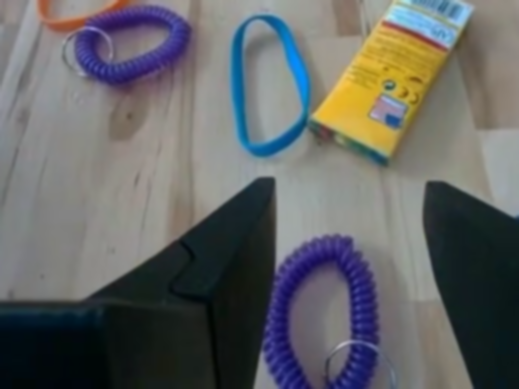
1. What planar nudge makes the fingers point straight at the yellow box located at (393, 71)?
right: 2.8 cm; up: 0.3 cm
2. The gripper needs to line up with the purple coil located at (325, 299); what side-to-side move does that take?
left: 0.3 cm
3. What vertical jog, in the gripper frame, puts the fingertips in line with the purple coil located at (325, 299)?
down: 6.7 cm
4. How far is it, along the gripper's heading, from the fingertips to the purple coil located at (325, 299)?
5.0 cm
